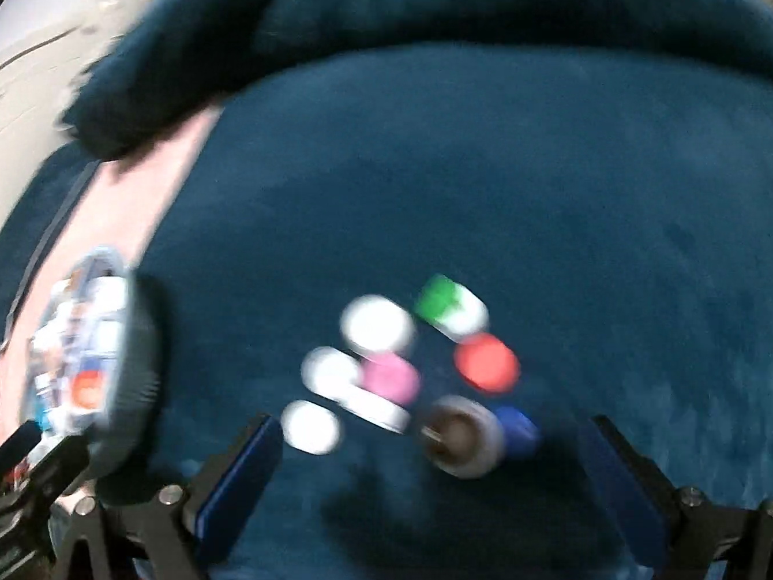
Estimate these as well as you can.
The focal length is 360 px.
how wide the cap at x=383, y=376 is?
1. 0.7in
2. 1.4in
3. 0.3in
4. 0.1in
2
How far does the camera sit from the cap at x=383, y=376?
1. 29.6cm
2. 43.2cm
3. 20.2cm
3
